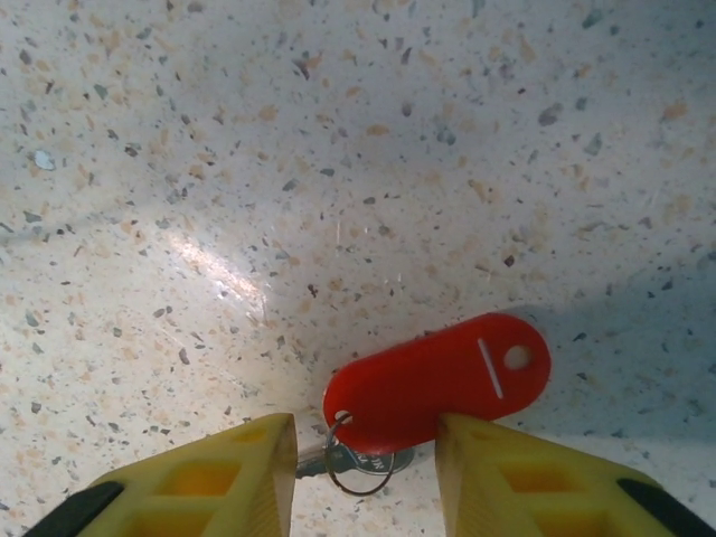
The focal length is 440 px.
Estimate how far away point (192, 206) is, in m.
0.092
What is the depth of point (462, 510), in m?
0.074
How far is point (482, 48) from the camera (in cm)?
7.7
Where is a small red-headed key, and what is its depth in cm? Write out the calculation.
Location: (481, 368)
Edges: (329, 424), (547, 346)
Span in pixels = √((547 − 329)² + (424 − 346)²) = 232 px
Actual span ≈ 4.9 cm
Depth = focal length × actual span / span in pixels = 440 × 4.9 / 232 = 9.3 cm
